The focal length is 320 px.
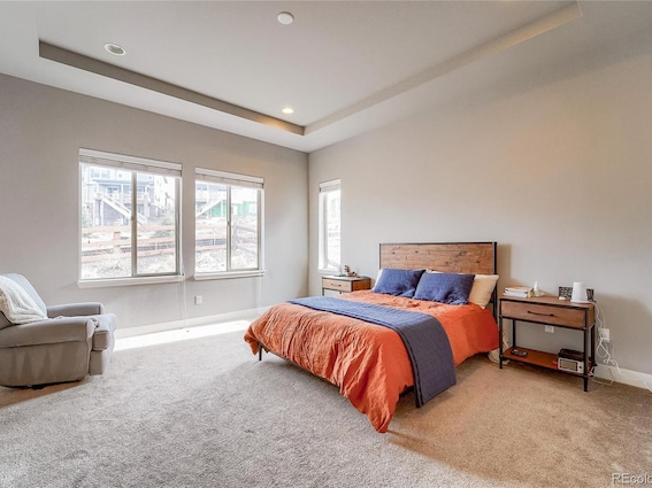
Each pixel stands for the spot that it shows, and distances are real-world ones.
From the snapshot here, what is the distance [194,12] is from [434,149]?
2914mm

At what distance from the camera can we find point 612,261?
2.78 meters

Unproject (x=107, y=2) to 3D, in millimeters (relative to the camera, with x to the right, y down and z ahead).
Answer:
(-1639, -1808, 2333)

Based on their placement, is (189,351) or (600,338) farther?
(189,351)

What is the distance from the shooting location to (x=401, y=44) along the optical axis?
2.87 m

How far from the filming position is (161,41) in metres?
2.79

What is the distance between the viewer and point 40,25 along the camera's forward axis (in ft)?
8.45

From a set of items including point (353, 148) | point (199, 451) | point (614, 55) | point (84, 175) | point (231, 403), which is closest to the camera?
point (199, 451)

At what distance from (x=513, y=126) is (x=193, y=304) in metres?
4.49

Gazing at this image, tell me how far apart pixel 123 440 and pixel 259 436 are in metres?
0.81

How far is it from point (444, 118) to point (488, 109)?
51cm

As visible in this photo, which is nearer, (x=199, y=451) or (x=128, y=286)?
(x=199, y=451)

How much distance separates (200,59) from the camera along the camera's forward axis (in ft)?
10.0

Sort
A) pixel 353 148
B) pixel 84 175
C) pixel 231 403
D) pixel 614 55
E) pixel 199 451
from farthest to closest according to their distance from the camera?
pixel 353 148 > pixel 84 175 > pixel 614 55 > pixel 231 403 > pixel 199 451

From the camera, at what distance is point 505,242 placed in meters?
3.42

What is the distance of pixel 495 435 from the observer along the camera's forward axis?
195cm

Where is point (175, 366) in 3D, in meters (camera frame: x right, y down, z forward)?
(-1.45, 1.18, 3.01)

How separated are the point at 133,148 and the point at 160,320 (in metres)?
2.24

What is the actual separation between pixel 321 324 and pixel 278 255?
2994 mm

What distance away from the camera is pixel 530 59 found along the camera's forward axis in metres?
2.92

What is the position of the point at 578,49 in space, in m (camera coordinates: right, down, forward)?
(2.20, -1.69, 2.81)

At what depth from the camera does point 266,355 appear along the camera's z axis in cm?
333

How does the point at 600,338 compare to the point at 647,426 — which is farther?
the point at 600,338
